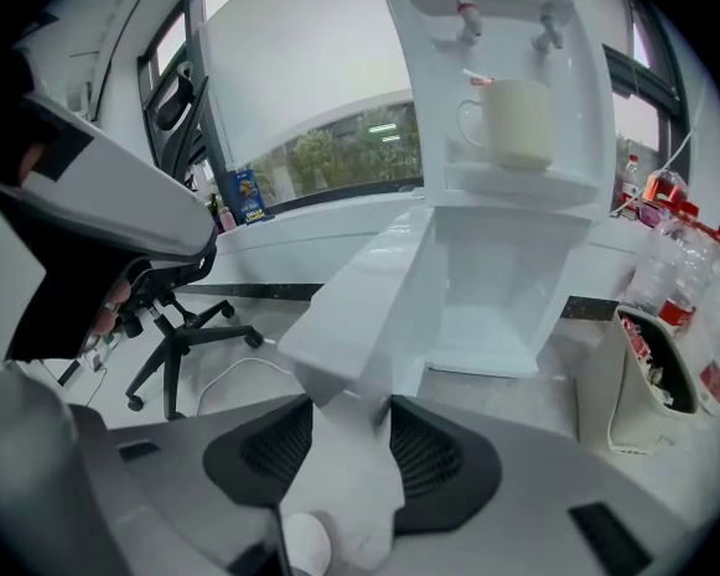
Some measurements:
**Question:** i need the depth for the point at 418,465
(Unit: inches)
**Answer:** About 2.6 in

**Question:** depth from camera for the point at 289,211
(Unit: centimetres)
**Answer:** About 95.3 cm

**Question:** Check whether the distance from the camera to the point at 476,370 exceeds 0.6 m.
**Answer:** No

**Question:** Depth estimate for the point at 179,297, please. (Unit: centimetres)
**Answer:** About 138.5 cm

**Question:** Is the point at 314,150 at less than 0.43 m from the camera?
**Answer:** No

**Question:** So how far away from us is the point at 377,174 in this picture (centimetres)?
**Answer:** About 81.5 cm

